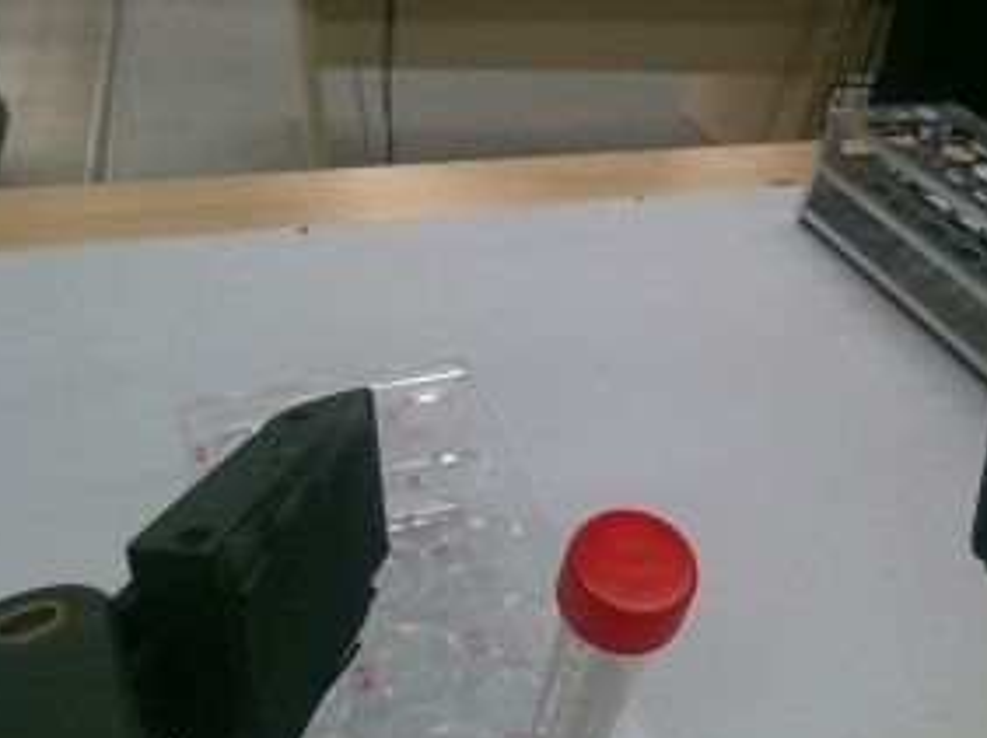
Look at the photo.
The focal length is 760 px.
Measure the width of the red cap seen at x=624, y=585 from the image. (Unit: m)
0.019 metres

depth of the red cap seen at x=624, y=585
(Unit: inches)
4.5 inches

